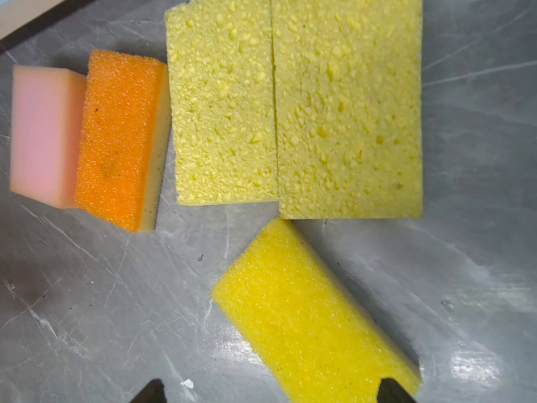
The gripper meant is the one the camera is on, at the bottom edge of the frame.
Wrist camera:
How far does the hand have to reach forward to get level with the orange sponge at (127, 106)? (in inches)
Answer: 6.2 inches.
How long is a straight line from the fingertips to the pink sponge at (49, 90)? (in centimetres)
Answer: 26.1 centimetres, roughly.
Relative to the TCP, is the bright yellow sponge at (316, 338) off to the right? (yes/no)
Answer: Yes.
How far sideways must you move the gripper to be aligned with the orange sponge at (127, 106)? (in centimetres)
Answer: Just about 10.0 centimetres to the left.
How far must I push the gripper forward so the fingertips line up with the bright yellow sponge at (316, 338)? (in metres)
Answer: The bright yellow sponge at (316, 338): 0.062 metres.
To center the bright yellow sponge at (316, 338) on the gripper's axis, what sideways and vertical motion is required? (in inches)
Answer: You'd move 1.1 inches to the right and 1.6 inches down.
